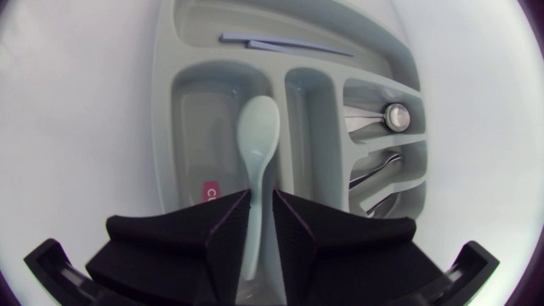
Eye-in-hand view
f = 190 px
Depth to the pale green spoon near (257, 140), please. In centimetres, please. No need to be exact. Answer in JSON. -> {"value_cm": 10}
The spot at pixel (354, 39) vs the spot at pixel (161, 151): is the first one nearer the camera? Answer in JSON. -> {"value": false}
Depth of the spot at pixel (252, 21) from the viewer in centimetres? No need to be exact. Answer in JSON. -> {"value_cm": 15}
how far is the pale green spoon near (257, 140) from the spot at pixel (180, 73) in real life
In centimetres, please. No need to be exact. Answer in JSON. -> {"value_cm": 6}
